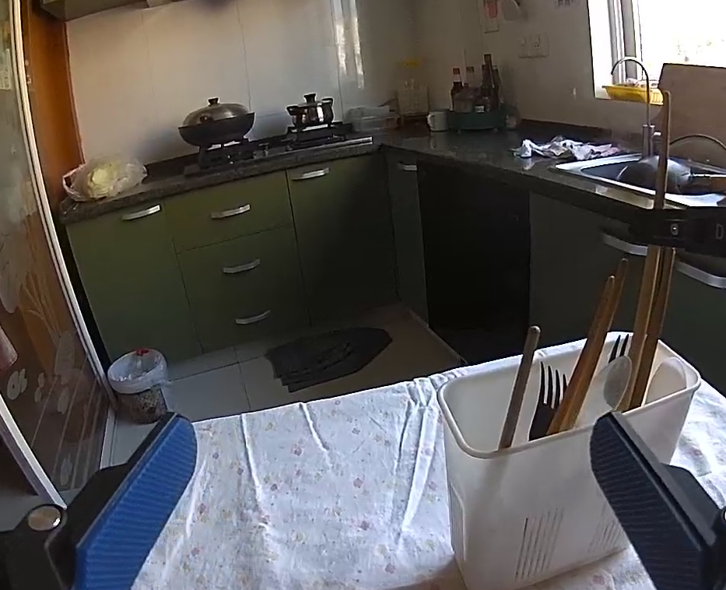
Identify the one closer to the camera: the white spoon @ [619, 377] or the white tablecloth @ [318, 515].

white spoon

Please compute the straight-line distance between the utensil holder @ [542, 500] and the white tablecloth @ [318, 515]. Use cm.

20.9

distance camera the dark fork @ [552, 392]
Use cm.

25.9

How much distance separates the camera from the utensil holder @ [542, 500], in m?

0.225

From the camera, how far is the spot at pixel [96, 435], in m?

1.425

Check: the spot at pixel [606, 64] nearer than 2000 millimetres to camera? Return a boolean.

true

